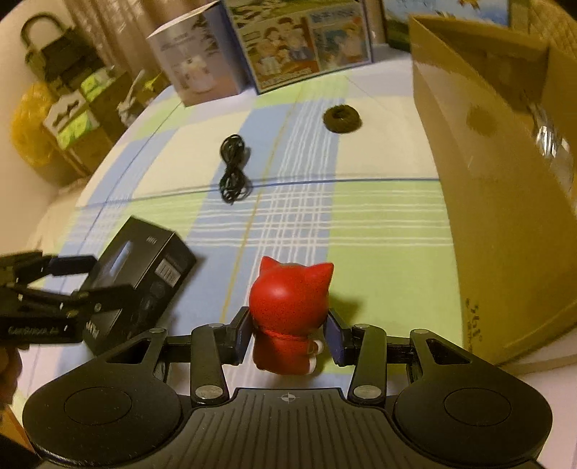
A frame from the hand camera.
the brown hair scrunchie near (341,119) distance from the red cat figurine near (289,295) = 9 inches
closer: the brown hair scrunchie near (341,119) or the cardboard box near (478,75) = the cardboard box
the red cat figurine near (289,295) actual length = 2 inches
